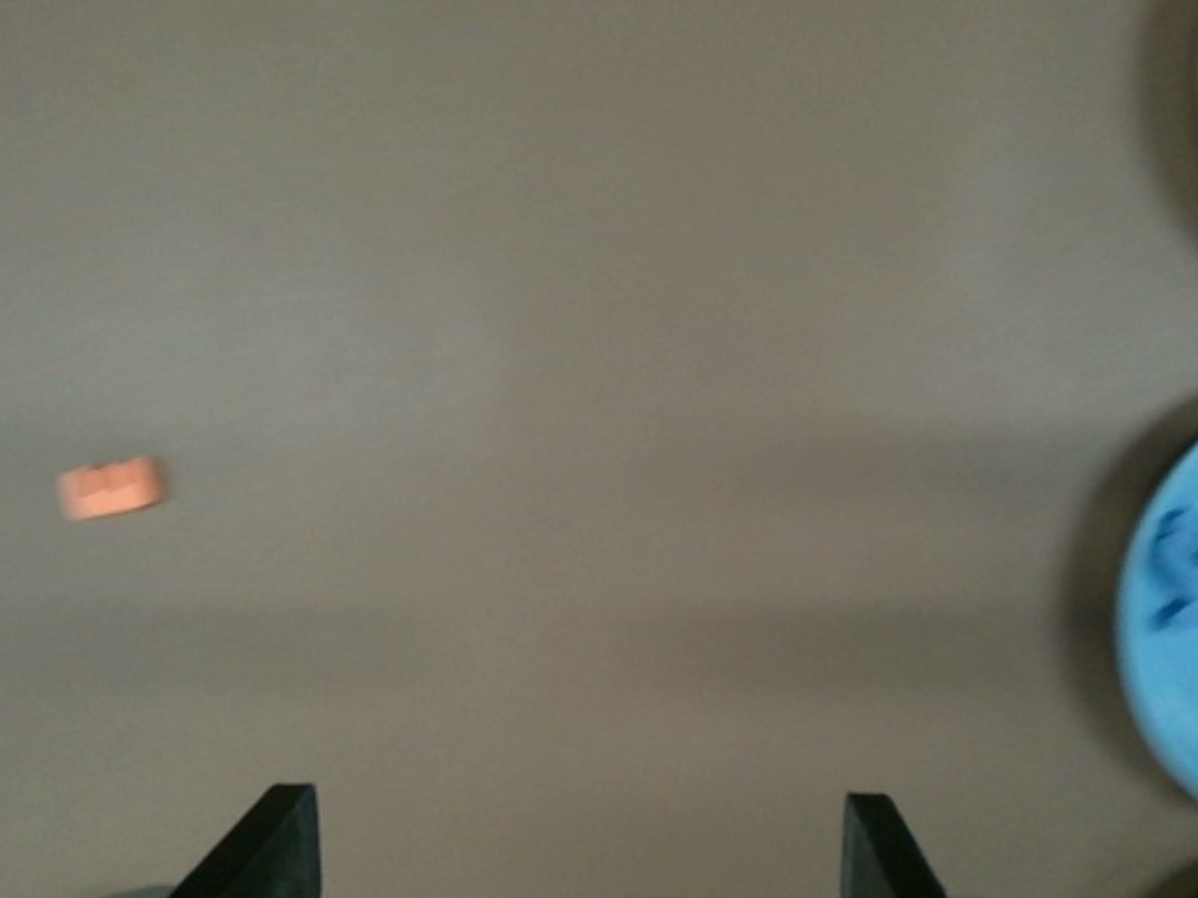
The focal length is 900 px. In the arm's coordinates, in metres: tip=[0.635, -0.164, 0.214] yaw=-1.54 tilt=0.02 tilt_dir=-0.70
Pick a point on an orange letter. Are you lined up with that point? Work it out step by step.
Orange letter: at (116, 489)
Going straight down, the gripper lands at: (607, 607)
Offset right in the picture ≈ -0.203 m
Offset up in the picture ≈ 0.055 m
Picture right, in the arm's axes = (cos(yaw), sin(yaw)) = (cos(-1.54), sin(-1.54)) = (0.031, -1.000)
Picture up, in the arm's axes = (-sin(yaw), cos(yaw)) = (1.000, 0.031)
Move = offset right × picture right + offset up × picture up = -0.203 × (0.031, -1.000) + 0.055 × (1.000, 0.031) = (0.049, 0.205) m
Target = tip + move = (0.635, -0.164) + (0.049, 0.205) = (0.684, 0.041) m
Length of the move = √(0.049² + 0.205²) = 0.211 m
Lined up (within 0.02 m)? 0.211 ≥ 0.02, so no
